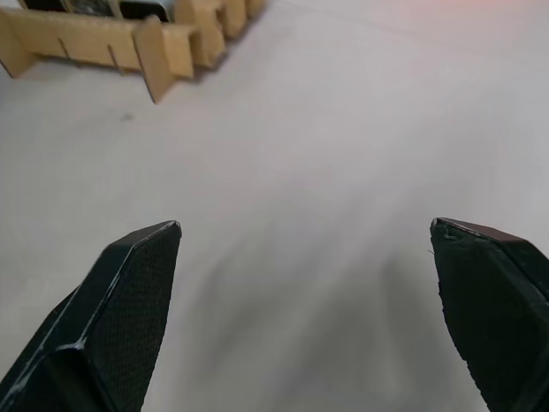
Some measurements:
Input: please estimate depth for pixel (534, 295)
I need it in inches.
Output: 2.4 in from the camera.
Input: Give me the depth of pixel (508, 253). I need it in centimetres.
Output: Roughly 6.9 cm.
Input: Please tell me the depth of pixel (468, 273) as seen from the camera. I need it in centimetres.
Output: It's roughly 7.9 cm from the lens.
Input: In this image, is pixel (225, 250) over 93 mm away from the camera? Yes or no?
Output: yes
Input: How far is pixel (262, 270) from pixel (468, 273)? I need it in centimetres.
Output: Straight line: 9.8 cm.
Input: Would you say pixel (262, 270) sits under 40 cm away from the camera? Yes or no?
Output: yes
